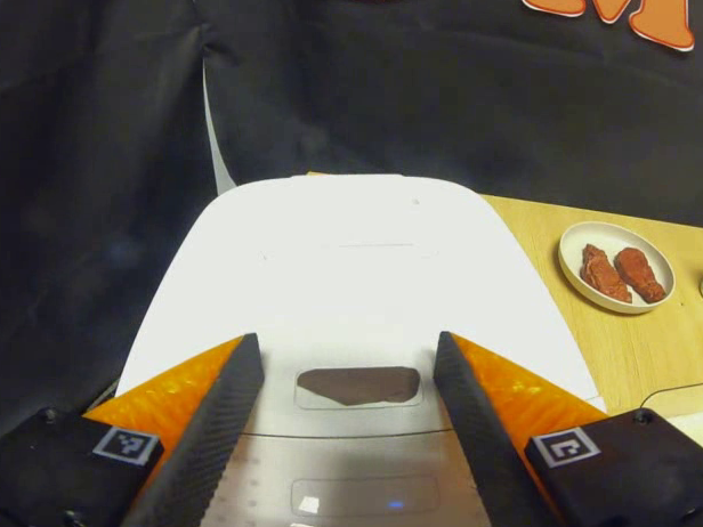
[request] Which is the far one, the surface at (186, 164) or the surface at (118, 208)?
[reply] the surface at (186, 164)
[request] depth of the surface at (145, 340)
(in cm) Spell it out.
[reply] seventeen centimetres
[request] How far does the camera sit from the surface at (50, 88) (cm)? Spell it out.
[reply] thirty-nine centimetres
[request] So how far away from us is the surface at (602, 34) in this picture (cm)? Spell it out.
[reply] forty centimetres
